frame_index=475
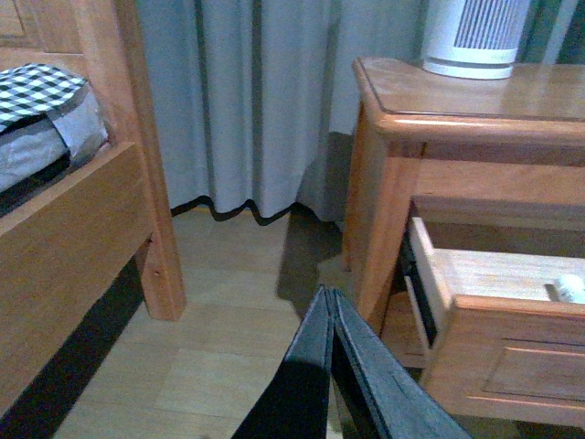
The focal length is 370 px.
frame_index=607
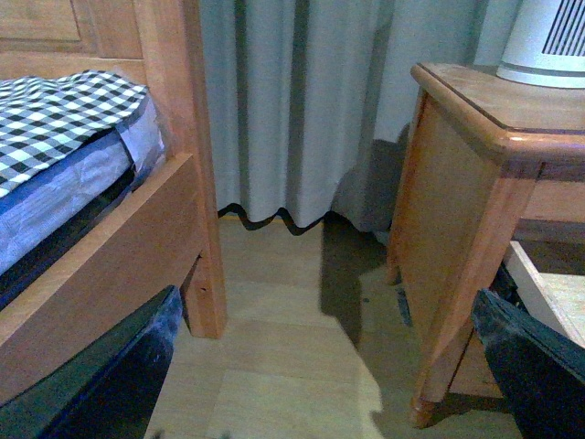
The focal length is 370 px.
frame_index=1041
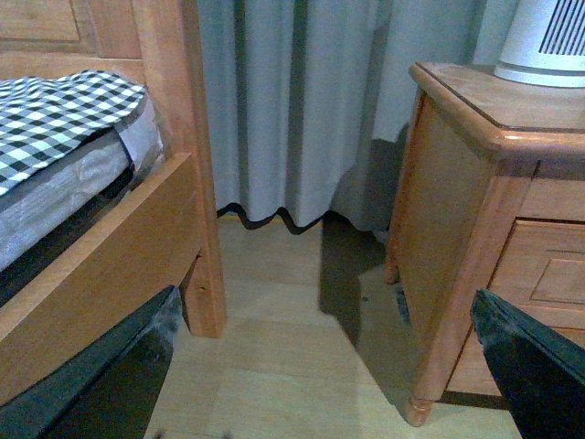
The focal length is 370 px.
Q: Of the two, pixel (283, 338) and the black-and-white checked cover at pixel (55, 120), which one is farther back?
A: Pixel (283, 338)
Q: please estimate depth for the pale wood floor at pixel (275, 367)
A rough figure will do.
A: 26in
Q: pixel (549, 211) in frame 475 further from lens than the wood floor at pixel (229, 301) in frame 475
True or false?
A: False
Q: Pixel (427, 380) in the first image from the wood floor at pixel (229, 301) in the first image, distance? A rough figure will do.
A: 23in
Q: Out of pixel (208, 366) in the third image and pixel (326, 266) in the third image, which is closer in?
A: Pixel (208, 366) in the third image
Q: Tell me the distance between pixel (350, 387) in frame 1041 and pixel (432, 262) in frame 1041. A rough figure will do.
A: 11in
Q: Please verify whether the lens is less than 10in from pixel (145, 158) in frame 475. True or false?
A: False
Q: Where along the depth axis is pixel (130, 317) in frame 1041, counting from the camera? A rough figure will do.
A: 3in
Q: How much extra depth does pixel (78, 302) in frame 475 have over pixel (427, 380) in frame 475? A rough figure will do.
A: 6in
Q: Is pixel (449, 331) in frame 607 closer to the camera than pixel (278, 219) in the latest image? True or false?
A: True
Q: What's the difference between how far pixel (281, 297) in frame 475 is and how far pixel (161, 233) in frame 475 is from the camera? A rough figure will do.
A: 8in
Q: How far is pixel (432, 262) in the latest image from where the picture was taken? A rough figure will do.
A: 20in
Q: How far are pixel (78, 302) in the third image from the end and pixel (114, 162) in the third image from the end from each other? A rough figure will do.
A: 7in
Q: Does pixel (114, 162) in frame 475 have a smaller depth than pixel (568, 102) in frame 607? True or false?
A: False
